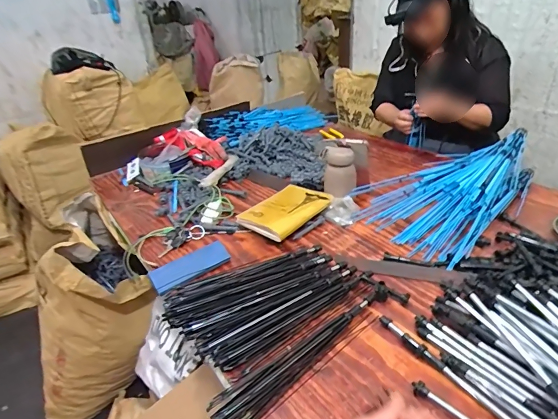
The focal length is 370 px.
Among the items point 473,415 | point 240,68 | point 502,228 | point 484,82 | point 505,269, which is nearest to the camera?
point 473,415

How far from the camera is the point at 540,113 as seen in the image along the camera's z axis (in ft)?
5.02

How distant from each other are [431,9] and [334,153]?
0.59 metres

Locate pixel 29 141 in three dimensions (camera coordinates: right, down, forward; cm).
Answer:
(-96.0, -26.1, 142.0)

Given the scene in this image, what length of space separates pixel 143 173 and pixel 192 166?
158 mm

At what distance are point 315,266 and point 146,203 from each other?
1.761 feet

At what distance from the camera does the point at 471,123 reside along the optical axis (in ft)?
4.04

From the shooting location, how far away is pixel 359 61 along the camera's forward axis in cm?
215.1

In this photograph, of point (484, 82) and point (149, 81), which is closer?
point (484, 82)

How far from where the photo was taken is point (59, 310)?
3.287 ft

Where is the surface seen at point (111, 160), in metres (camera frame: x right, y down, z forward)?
(-0.526, -0.154, 1.156)

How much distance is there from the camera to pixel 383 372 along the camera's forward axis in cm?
54.5

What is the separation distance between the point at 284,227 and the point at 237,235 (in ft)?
0.40

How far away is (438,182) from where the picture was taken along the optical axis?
89.6 centimetres

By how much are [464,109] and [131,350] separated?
4.212 ft

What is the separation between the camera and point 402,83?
4.669 feet

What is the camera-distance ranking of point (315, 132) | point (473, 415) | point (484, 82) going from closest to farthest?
point (473, 415), point (484, 82), point (315, 132)

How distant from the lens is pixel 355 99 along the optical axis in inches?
79.56

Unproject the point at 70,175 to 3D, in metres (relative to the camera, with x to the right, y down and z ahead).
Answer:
(-0.871, -0.142, 1.544)

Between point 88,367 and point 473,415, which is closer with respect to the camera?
point 473,415

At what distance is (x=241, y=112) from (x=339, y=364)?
106.4cm

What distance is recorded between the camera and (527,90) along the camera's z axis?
5.050 ft

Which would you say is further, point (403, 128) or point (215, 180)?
point (403, 128)
